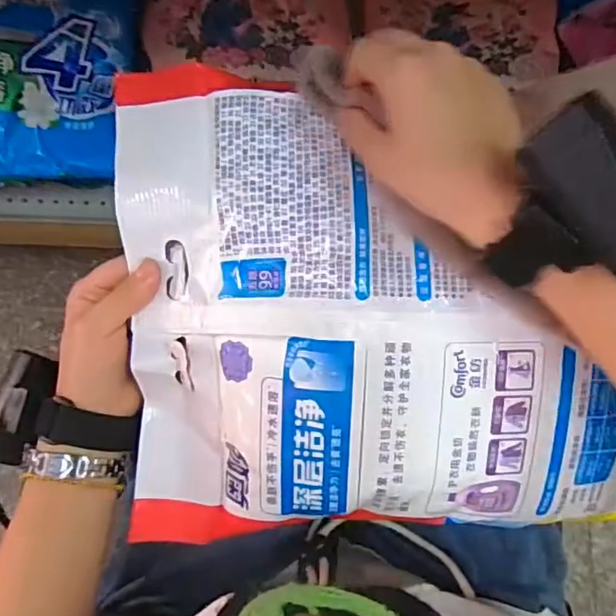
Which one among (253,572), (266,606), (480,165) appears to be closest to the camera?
(480,165)

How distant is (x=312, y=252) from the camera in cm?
29.5

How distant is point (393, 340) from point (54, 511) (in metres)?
0.216

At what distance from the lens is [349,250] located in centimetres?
29.1

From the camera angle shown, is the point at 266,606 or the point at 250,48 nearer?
the point at 266,606

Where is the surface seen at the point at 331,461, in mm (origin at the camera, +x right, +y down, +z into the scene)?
(14, 87, 304)

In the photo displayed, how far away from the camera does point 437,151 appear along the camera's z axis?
24.9 cm

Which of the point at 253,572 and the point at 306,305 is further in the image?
the point at 253,572

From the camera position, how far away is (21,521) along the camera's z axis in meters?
0.310

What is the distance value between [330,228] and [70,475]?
21.1 cm

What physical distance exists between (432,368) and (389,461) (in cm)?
5.8

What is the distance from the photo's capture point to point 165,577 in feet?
1.226

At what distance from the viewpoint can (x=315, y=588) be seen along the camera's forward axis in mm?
295

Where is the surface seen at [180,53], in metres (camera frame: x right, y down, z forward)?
(-0.140, -0.281, 0.618)

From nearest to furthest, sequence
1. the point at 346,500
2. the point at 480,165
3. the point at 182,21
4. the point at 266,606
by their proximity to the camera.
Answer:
the point at 480,165 < the point at 266,606 < the point at 346,500 < the point at 182,21

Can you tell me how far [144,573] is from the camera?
369 mm

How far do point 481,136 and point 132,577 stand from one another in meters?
0.347

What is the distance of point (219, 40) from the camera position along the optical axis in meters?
0.631

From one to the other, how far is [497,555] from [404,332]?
192 mm

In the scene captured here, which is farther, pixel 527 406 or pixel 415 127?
pixel 527 406

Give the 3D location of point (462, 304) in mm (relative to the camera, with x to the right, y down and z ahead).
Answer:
(84, -1, 291)

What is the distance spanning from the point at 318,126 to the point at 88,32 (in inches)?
15.58

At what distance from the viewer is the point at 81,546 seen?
1.047 feet
